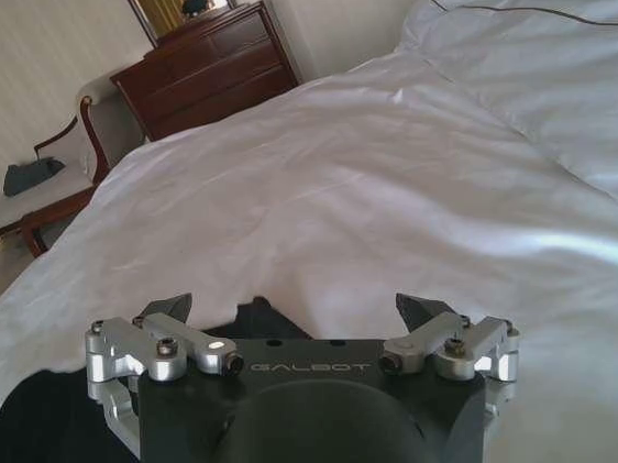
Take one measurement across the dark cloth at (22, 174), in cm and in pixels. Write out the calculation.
Physical size: about 45.1 cm
Edge pixels: (4, 184), (56, 159)
Apparent size = sqrt((56 - 4)^2 + (184 - 159)^2) = 58 px
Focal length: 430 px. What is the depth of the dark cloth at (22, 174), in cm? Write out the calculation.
Distance from the camera = focal length * physical size / apparent size = 430 * 45.1 / 58 = 334.4 cm
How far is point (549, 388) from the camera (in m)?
0.312
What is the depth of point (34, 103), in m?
3.482
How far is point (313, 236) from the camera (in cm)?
60.0
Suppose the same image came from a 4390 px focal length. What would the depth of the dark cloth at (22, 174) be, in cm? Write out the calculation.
Distance from the camera = focal length * physical size / apparent size = 4390 * 45.1 / 58 = 3413.6 cm
